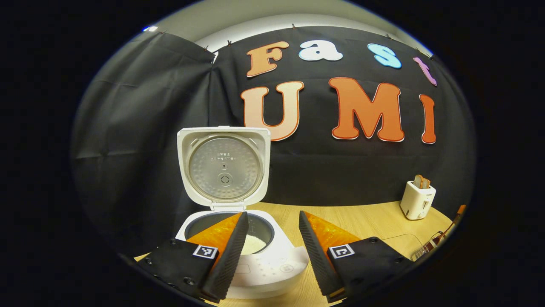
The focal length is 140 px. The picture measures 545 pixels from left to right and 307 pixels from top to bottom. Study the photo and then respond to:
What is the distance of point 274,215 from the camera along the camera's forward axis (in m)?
0.62

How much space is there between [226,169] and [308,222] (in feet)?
0.93

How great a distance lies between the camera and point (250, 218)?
0.34 metres

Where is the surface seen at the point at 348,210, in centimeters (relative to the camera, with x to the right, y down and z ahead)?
(38.9, 31.5, 55.6)

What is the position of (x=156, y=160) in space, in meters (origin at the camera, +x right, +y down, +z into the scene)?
(-0.572, 0.027, 0.503)

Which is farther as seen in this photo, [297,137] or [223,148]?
[297,137]

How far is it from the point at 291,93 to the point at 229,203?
57.6 centimetres

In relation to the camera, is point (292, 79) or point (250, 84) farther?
point (250, 84)

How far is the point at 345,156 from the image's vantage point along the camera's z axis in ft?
1.75

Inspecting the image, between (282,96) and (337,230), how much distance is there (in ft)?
2.13

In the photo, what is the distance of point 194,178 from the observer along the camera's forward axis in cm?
32.6

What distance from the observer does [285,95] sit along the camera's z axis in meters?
0.59

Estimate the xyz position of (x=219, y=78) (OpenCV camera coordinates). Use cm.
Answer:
(-39.9, -66.1, 82.9)

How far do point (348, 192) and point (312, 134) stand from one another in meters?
0.37

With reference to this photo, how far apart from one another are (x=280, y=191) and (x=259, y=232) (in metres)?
0.37

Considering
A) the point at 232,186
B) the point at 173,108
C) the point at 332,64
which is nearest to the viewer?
the point at 232,186

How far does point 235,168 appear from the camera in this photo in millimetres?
353

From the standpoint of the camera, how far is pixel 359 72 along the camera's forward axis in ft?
1.43

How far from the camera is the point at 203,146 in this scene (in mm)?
313

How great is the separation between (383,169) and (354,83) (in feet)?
1.51

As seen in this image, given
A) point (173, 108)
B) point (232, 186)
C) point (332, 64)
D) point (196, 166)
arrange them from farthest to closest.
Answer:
point (173, 108) → point (332, 64) → point (232, 186) → point (196, 166)

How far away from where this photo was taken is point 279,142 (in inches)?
24.76

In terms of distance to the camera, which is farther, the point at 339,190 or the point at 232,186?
the point at 339,190
